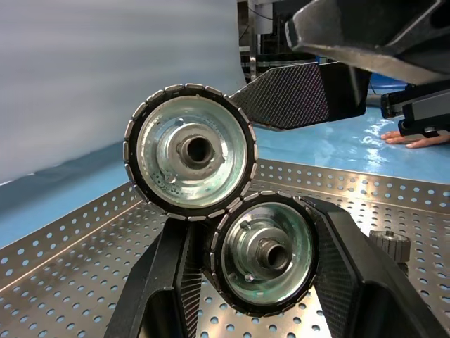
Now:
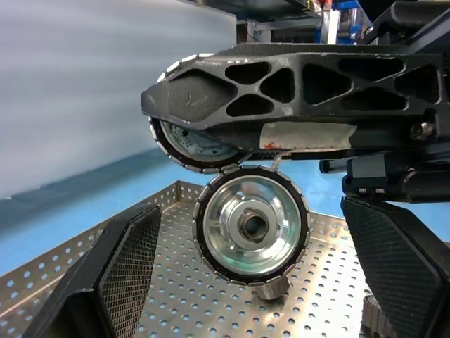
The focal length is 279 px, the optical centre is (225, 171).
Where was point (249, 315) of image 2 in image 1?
hidden
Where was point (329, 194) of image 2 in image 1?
[335, 157]
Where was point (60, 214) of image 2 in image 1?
[81, 185]
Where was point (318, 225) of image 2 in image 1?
[325, 180]
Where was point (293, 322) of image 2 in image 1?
hidden
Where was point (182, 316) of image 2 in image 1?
hidden
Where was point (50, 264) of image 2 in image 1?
[81, 221]
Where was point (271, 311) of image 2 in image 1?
hidden
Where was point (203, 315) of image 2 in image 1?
hidden
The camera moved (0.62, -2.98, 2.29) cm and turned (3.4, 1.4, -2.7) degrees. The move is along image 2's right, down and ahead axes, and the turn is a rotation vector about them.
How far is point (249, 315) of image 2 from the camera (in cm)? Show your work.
Same point in image 1: hidden, so can't triangulate
Estimated depth ≈ 26.3 cm
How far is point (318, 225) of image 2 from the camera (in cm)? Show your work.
Same point in image 1: (325, 180)
Lens distortion: small
Corrected for the turn = (325, 180) rotated by (-3.4, -1.4, 2.7) degrees = (317, 201)
Shift in y = 201 − 225 = -24 px
Pixels from centre = 201 − 171 = 30 px
Depth = (focal length × move down − pixels from centre × move ahead) / shift = (279 × (-2.98) − 30 × 2.29) / (-24) = (-831.42 − 68.7) / (-24) = -900.12 / (-24) = 37.5 cm
